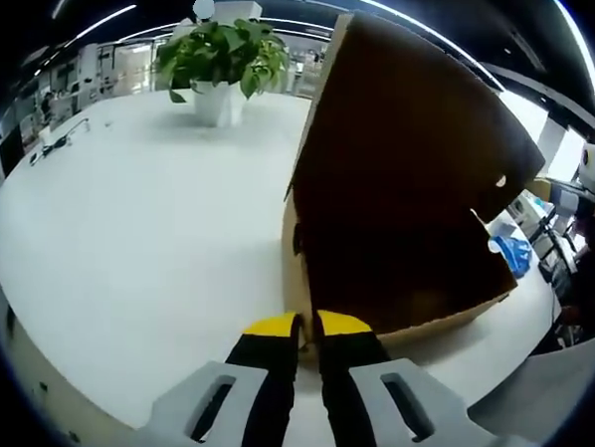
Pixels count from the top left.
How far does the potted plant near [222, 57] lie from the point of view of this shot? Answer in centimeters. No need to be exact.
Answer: Looks like 33 cm.
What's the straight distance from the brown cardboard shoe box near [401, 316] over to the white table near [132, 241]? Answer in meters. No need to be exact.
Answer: Approximately 0.34 m.
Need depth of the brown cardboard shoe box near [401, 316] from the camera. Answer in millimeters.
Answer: Somewhere near 202 mm.
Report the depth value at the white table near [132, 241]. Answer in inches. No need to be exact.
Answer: 8 in.
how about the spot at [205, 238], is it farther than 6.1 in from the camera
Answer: Yes
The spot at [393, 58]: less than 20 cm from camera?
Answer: Yes
